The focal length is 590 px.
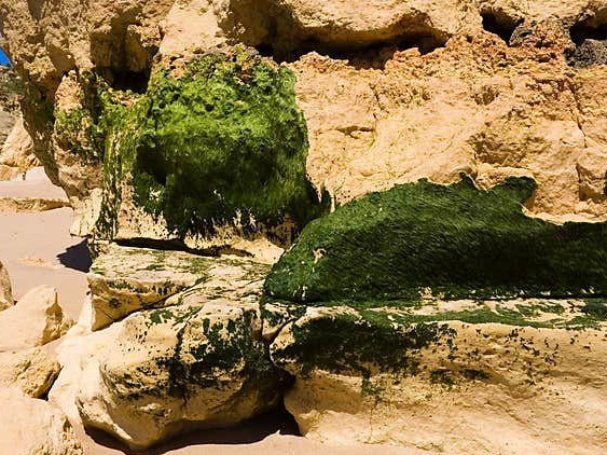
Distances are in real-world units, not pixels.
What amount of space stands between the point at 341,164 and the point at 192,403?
1.50 meters

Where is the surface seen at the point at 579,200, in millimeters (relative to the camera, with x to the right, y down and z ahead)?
(1272, -132, 2889)

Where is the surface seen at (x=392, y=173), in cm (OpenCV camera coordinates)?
(44, -27, 299)

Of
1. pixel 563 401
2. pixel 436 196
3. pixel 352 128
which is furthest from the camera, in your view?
pixel 352 128

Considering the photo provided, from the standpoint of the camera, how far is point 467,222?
2725 mm

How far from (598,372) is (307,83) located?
2.08 m

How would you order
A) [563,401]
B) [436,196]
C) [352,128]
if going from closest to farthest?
[563,401] < [436,196] < [352,128]

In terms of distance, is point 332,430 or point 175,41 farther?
point 175,41

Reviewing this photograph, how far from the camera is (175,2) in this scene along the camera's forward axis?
417 cm

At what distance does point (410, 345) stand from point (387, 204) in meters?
0.71

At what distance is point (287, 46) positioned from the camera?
144 inches

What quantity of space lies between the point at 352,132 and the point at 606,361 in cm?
169

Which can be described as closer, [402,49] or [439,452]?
[439,452]

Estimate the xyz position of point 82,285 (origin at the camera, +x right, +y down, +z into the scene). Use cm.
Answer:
(-200, 53, 521)

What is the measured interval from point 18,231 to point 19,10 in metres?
3.62

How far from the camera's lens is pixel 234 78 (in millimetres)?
3629

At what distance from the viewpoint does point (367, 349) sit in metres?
2.43

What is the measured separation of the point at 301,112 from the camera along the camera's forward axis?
3.41m

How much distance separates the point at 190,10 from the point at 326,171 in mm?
1751

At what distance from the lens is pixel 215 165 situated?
347 cm

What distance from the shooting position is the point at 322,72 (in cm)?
349

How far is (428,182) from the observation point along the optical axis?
113 inches

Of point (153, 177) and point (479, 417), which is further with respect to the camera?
point (153, 177)
